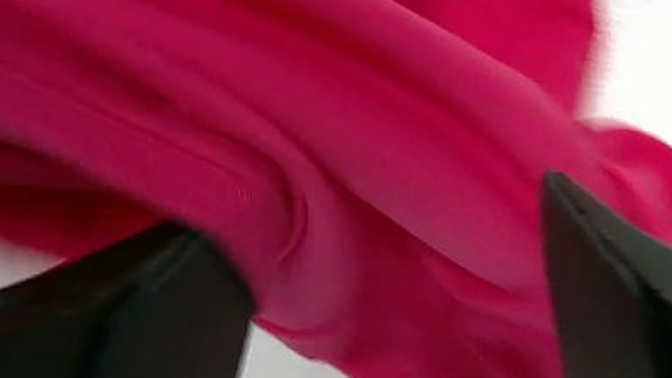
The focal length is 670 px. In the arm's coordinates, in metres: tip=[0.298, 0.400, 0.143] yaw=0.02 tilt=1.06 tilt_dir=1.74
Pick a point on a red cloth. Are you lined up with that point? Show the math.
Red cloth: at (300, 40)
Where the gripper would land, going straight down: (426, 191)
Error right in the image: about -0.019 m
Error up in the image: about 0.031 m
Image right, in the arm's axes = (cos(yaw), sin(yaw)) = (cos(0.02), sin(0.02)) = (1.000, 0.020)
Image up, in the arm's axes = (-sin(yaw), cos(yaw)) = (-0.020, 1.000)
Move = error right * image right + error up * image up = -0.019 * (1.000, 0.020) + 0.031 * (-0.020, 1.000) = (-0.020, 0.031) m
Goal = tip + move = (0.298, 0.400) + (-0.020, 0.031) = (0.278, 0.431) m
Length of the move = sqrt((-0.020)^2 + 0.031^2) = 0.037 m
Lined up (within 0.02 m)? 0.037 >= 0.02, so no
